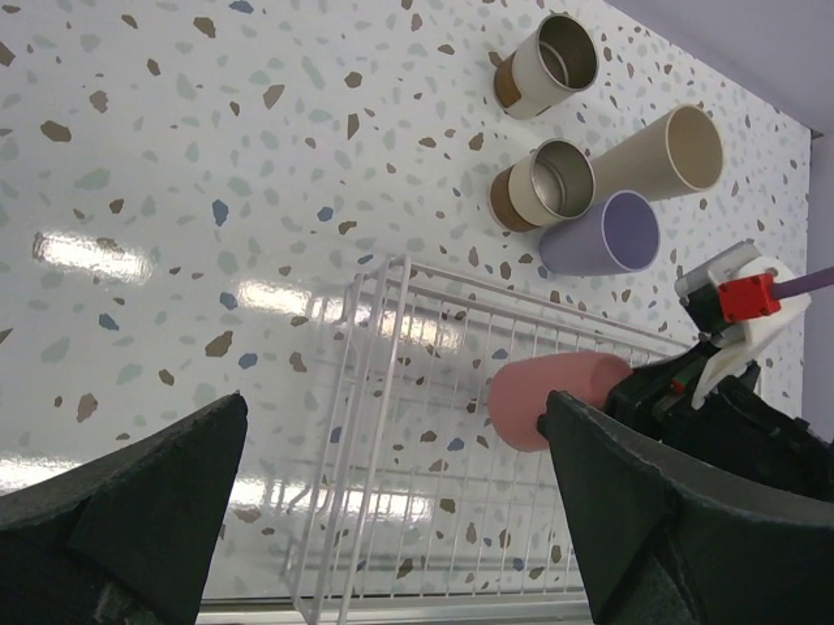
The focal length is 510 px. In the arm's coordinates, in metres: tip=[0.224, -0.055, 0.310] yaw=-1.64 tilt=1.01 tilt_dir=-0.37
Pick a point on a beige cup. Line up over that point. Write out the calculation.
Beige cup: pixel (670, 163)
Where the gripper would land: (256, 379)
Error right in the image ≈ 0.350 m
Error up in the image ≈ 0.202 m
Image right, in the arm's axes = (cos(yaw), sin(yaw)) = (cos(-1.64), sin(-1.64)) = (-0.069, -0.998)
Image up, in the arm's axes = (-sin(yaw), cos(yaw)) = (0.998, -0.069)
Move = error right × image right + error up × image up = 0.350 × (-0.069, -0.998) + 0.202 × (0.998, -0.069) = (0.177, -0.363) m
Target = tip + move = (0.224, -0.055) + (0.177, -0.363) = (0.401, -0.418) m
Distance to move = √(0.177² + (-0.363)²) = 0.404 m
Lined up to begin with (within 0.02 m)? 0.404 ≥ 0.02, so no
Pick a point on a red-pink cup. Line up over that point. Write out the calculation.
Red-pink cup: pixel (587, 374)
Where the gripper would land: (256, 379)
Error right in the image ≈ 0.199 m
Error up in the image ≈ 0.005 m
Image right, in the arm's axes = (cos(yaw), sin(yaw)) = (cos(-1.64), sin(-1.64)) = (-0.069, -0.998)
Image up, in the arm's axes = (-sin(yaw), cos(yaw)) = (0.998, -0.069)
Move = error right × image right + error up × image up = 0.199 × (-0.069, -0.998) + 0.005 × (0.998, -0.069) = (-0.009, -0.199) m
Target = tip + move = (0.224, -0.055) + (-0.009, -0.199) = (0.215, -0.254) m
Distance to move = √((-0.009)² + (-0.199)²) = 0.199 m
Lined up to begin with (within 0.02 m)? 0.199 ≥ 0.02, so no
